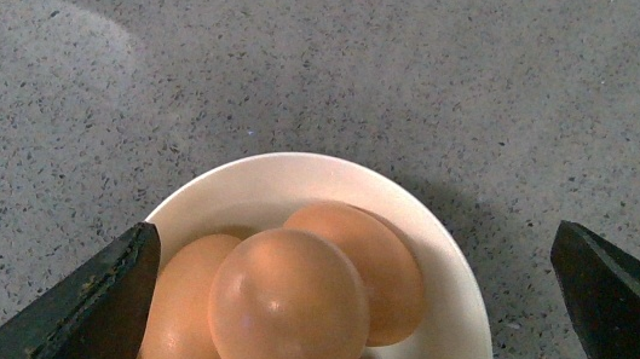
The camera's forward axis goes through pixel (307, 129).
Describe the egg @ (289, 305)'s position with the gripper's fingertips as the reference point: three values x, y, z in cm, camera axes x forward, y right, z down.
[1.1, -1.2, 1.8]

